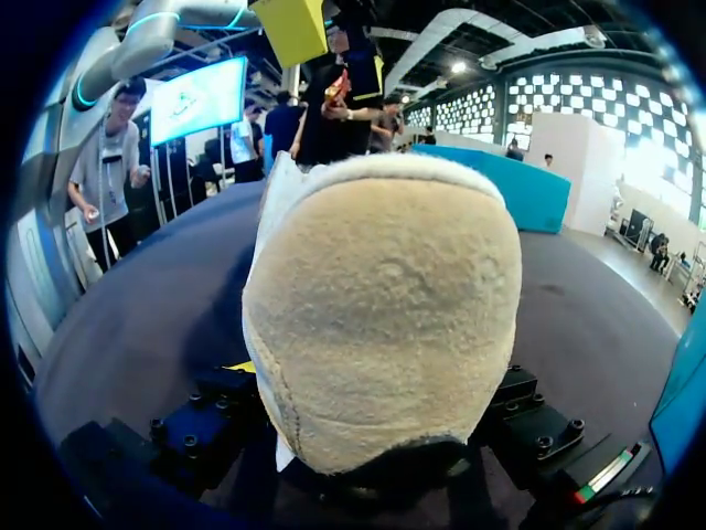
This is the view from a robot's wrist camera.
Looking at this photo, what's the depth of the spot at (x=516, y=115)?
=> 406.5 cm.
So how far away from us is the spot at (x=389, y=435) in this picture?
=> 4.5 cm.
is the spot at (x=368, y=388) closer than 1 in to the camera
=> No.
